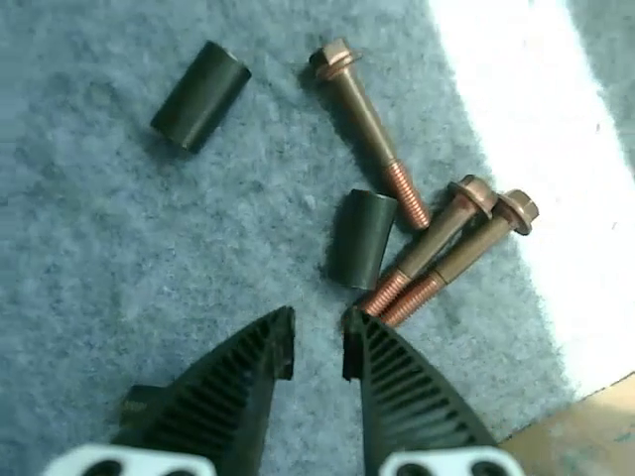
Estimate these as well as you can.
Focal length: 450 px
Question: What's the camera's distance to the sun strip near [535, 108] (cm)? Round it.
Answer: 18cm.

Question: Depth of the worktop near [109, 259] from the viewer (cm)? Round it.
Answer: 15cm.

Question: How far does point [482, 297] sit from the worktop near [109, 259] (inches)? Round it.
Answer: 6in.

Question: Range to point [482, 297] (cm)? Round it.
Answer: 18cm.

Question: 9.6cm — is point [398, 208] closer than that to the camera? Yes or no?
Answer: No.

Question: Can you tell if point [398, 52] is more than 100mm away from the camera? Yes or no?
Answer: Yes.

